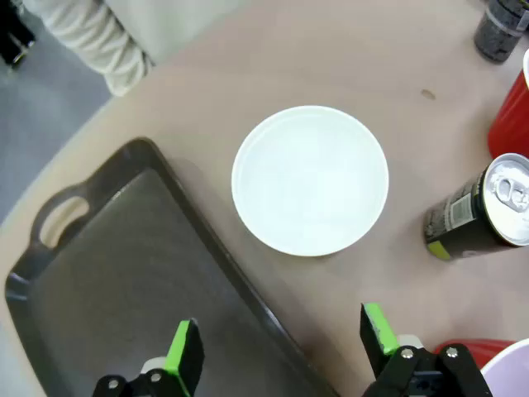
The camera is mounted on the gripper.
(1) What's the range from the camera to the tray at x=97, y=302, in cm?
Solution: 26 cm
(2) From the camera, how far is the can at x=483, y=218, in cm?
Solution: 13 cm
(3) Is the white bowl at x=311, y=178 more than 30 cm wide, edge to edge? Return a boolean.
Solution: False
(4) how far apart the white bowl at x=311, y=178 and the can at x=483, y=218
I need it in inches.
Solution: 5 in
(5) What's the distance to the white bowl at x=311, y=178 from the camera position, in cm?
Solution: 21 cm
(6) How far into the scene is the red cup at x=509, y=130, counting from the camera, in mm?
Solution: 183 mm
